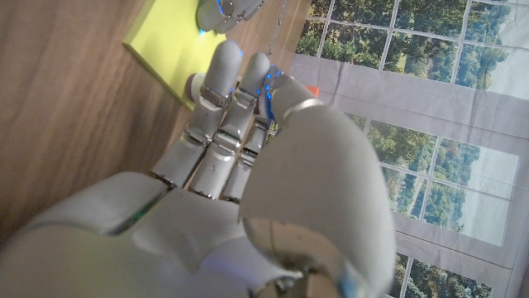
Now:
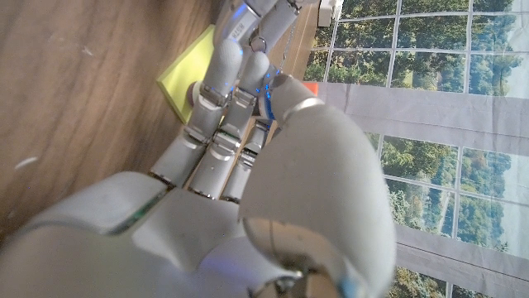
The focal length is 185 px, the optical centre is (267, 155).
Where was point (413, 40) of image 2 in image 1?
[411, 21]
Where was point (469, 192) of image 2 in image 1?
[440, 179]
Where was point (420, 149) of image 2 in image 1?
[403, 136]
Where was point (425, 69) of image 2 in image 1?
[418, 55]
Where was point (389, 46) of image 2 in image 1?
[387, 25]
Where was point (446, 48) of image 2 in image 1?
[442, 34]
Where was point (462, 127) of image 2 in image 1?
[443, 117]
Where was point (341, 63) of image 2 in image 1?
[337, 38]
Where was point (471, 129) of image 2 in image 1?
[451, 120]
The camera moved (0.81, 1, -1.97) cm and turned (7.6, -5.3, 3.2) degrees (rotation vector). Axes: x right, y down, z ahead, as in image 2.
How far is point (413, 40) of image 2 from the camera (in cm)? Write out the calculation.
Match in image 1: (411, 21)
Lens distortion: small, but non-square pixels can throw off triangulation
Depth by eye ≈ 59.7 cm
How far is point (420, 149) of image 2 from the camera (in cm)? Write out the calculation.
Match in image 1: (403, 136)
Lens distortion: small
Without the rotation = (403, 136) rotated by (-7.6, 5.3, -3.2) degrees = (429, 152)
Shift in x = 429 - 420 = 9 px, too small to triangulate
Depth by eye ≈ 52.7 cm
